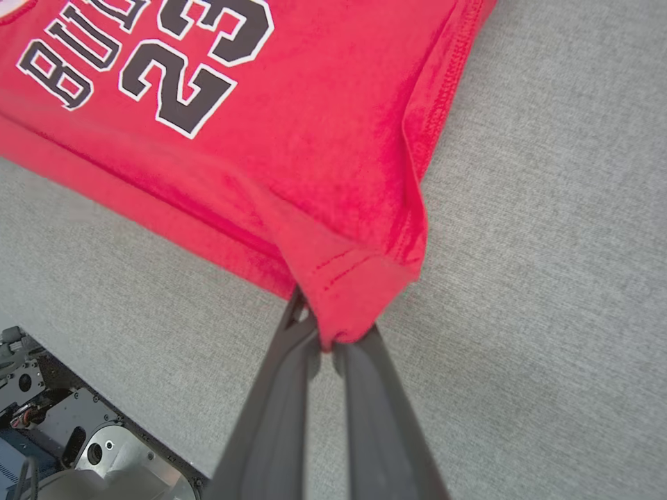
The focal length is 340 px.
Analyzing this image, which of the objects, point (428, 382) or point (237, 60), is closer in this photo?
point (428, 382)

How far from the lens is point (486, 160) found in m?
0.171

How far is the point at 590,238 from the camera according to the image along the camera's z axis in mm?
161

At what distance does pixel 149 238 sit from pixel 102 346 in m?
0.072

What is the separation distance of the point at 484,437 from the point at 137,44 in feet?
0.963

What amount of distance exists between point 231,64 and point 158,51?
5.3 centimetres

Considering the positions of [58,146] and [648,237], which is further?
[58,146]

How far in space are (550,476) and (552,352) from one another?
54mm

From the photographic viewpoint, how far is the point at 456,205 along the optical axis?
0.170 metres

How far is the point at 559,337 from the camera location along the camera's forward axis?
0.158 metres

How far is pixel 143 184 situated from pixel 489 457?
0.716 ft

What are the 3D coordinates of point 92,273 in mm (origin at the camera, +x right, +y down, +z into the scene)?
(-149, 15, 200)

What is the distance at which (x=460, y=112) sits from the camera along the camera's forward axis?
17.7cm

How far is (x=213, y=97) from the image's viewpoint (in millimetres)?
191

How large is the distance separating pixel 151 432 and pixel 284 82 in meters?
0.210

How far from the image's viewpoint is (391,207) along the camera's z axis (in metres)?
0.166

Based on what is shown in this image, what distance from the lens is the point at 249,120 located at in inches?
7.31

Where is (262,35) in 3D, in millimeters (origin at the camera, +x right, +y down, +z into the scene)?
(-40, -123, 192)

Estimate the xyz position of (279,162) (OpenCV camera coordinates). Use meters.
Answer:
(-0.029, -0.046, 0.179)

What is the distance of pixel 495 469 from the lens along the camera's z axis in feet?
0.510
